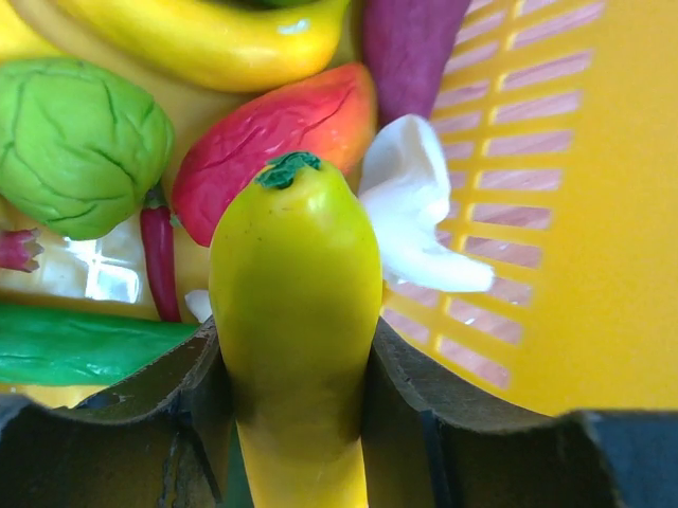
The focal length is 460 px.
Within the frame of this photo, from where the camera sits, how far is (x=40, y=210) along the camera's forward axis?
0.511 ft

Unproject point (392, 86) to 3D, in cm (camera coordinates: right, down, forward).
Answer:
(2.5, -8.1, 22.4)

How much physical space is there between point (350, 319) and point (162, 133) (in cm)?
12.6

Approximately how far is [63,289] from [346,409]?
0.17m

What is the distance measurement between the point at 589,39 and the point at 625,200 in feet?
0.21

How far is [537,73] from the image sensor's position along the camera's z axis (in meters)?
0.19

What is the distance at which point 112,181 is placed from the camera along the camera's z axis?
157mm

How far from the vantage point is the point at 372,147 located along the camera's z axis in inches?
8.77

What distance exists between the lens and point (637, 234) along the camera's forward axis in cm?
15.0

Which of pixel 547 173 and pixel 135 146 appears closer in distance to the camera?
pixel 135 146

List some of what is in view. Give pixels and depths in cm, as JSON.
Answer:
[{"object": "red fruit", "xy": [270, 132], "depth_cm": 19.2}, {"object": "cucumber", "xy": [16, 343], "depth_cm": 18.0}, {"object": "banana", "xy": [207, 38], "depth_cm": 18.9}]

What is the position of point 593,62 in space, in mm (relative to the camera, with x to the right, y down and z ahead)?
(91, -69, 172)

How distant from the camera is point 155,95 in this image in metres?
0.21

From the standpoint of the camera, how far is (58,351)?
0.18 m

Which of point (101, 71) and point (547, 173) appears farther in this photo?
point (547, 173)

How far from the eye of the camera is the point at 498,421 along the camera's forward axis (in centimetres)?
6.5

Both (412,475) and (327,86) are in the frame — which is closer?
(412,475)
